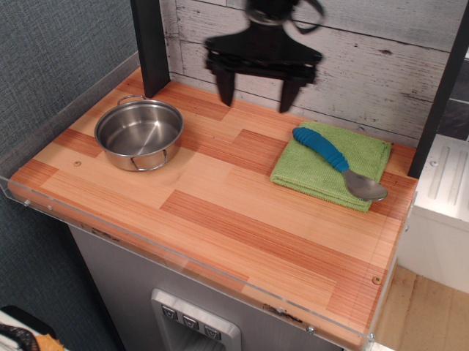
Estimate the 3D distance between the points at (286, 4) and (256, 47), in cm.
4.5
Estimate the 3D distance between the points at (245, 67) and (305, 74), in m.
0.054
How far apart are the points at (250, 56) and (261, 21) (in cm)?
4.6
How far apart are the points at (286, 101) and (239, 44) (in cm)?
7.0
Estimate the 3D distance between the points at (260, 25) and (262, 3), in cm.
1.6
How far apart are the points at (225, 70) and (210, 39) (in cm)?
3.0
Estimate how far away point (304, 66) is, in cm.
39.1
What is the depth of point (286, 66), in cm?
40.0
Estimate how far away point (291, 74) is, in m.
0.396
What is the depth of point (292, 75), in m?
0.391
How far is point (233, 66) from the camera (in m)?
0.401
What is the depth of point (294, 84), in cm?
39.7
